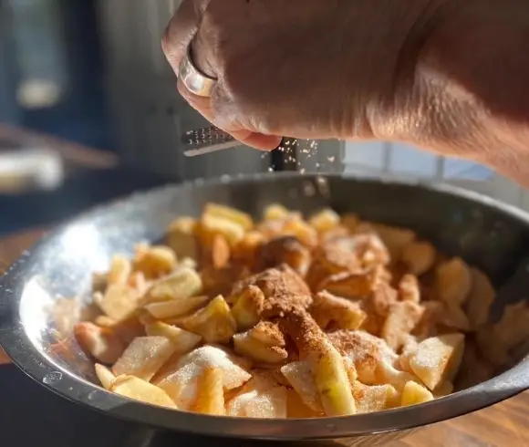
**Question:** How long is it, the silver ring on finger at (x=194, y=77)? [cm]
**Answer:** 2.1 centimetres

